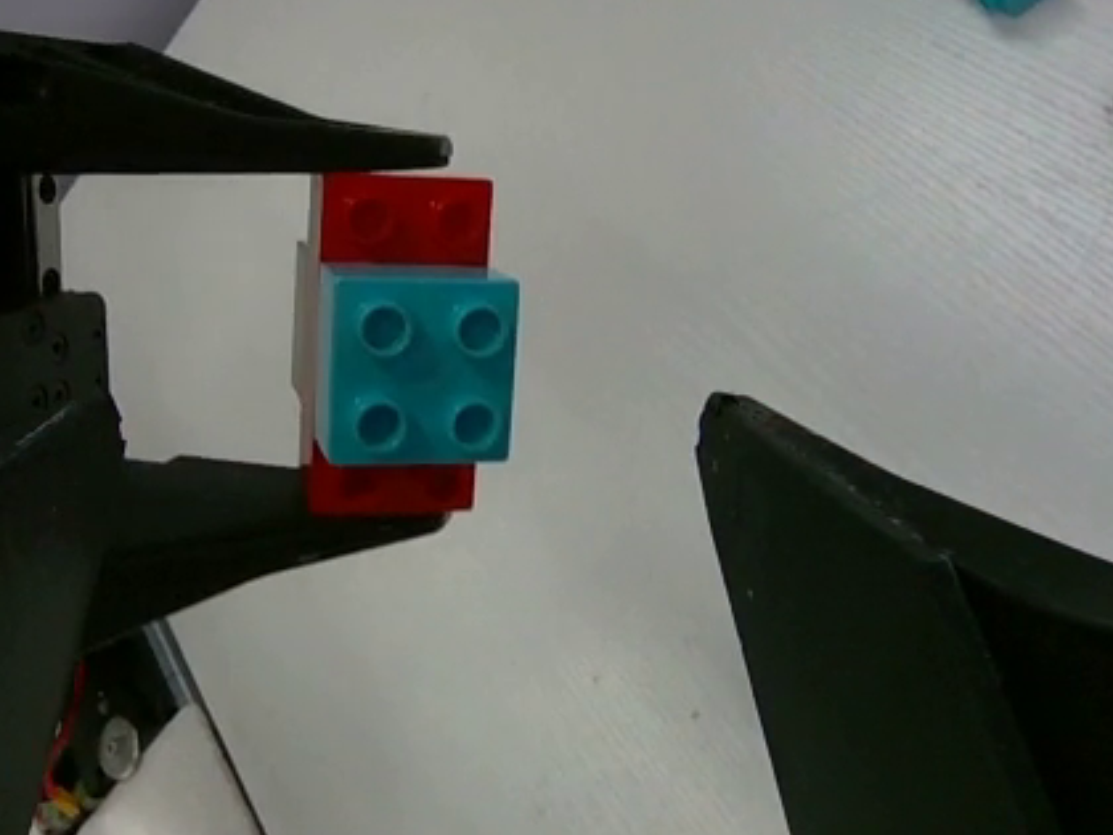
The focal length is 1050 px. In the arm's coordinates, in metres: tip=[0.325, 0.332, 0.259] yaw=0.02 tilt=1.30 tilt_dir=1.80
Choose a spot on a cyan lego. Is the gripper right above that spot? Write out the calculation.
Cyan lego: pixel (414, 367)
Going straight down, the gripper lands at: (879, 563)
Gap right in the picture ≈ -0.013 m
Gap up in the picture ≈ 0.013 m
Picture right, in the arm's axes = (cos(yaw), sin(yaw)) = (cos(0.02), sin(0.02)) = (1.000, 0.020)
Picture up, in the arm's axes = (-sin(yaw), cos(yaw)) = (-0.020, 1.000)
Move = gap right × picture right + gap up × picture up = -0.013 × (1.000, 0.020) + 0.013 × (-0.020, 1.000) = (-0.013, 0.013) m
Target = tip + move = (0.325, 0.332) + (-0.013, 0.013) = (0.312, 0.345) m
Distance to move = √((-0.013)² + 0.013²) = 0.018 m
Lined up (within 0.02 m)? 0.018 < 0.02, so yes
